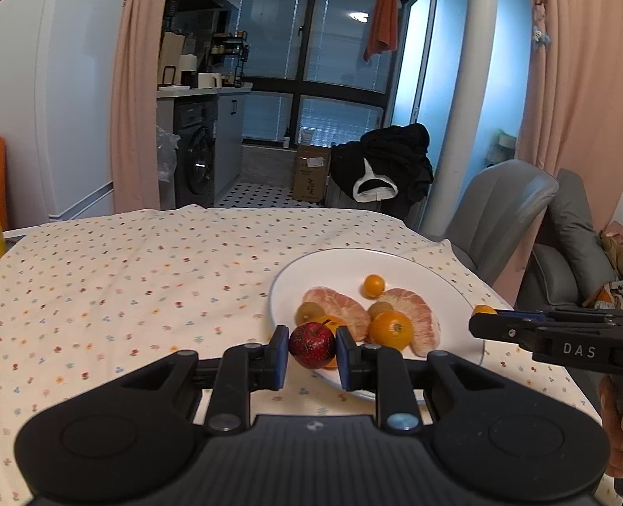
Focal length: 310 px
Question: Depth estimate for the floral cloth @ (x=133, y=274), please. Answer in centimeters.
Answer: I'd estimate 31.0 cm.

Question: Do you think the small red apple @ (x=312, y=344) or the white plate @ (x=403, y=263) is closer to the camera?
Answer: The small red apple, by the look of it.

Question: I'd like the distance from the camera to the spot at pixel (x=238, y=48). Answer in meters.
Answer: Its depth is about 2.175 m.

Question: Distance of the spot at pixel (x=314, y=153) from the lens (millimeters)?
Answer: Depth: 2435 mm.

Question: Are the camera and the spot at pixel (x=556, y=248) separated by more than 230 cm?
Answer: nope

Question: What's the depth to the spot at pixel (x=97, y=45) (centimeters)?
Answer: 64.0 cm.

